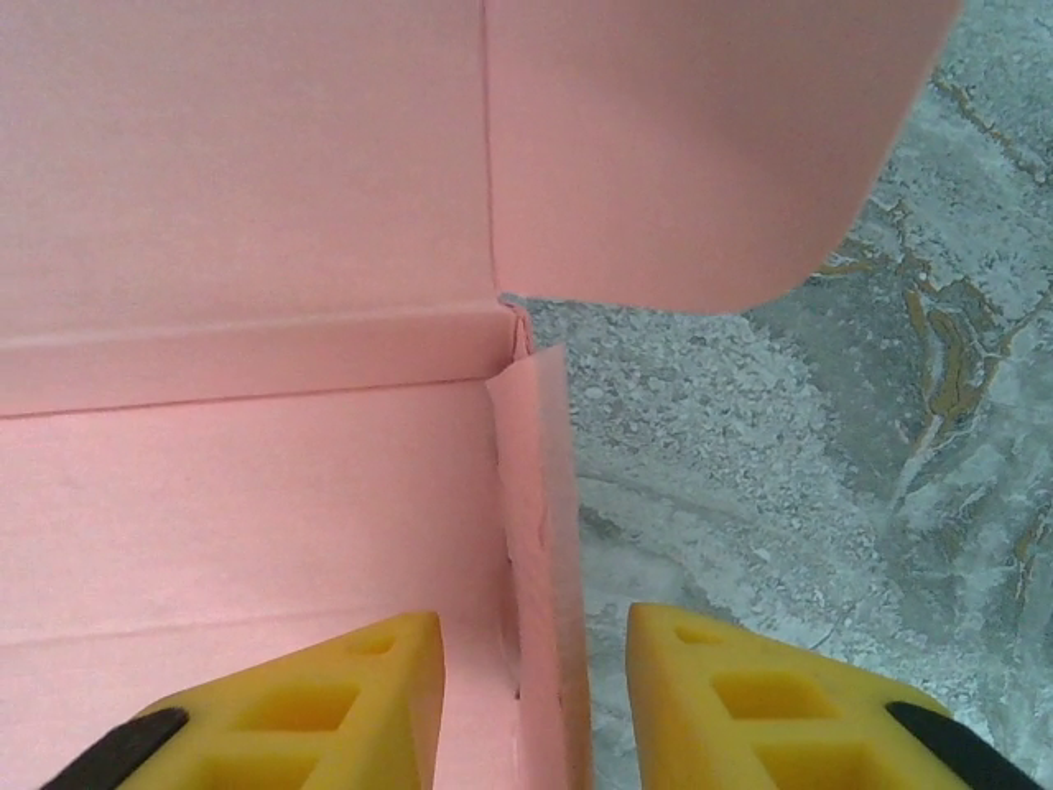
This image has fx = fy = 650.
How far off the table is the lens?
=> 12.8 centimetres
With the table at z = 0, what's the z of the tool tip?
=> 3.5 centimetres
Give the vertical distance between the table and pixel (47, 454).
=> 0.0 centimetres
